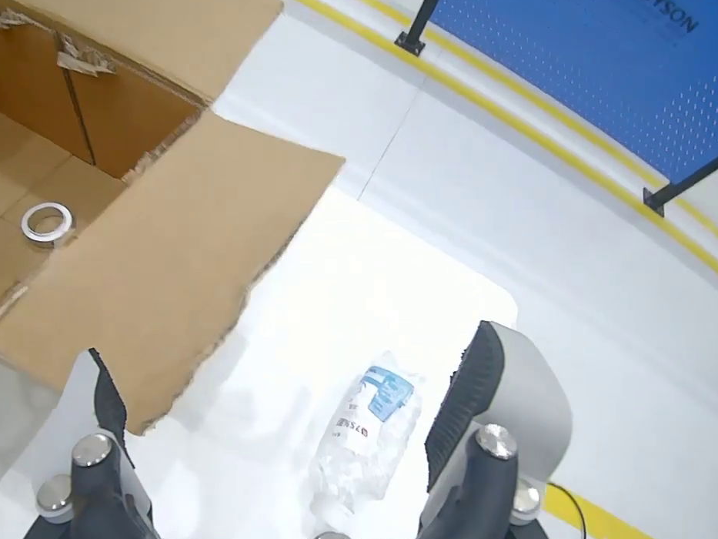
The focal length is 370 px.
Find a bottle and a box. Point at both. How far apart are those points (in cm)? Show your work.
Bottle: at (371, 434), depth ≈ 33.8 cm
Box: at (249, 210), depth ≈ 25.0 cm
Difference across the image ≈ 20.5 cm
Depth difference = 33.8 - 25.0 = 8.8 cm
Total distance = sqrt(difference across the image^2 + depth difference^2) = sqrt(20.5^2 + 8.8^2) = 22.3 cm
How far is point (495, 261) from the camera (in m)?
1.421
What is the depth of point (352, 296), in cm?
44.3
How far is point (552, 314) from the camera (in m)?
1.389
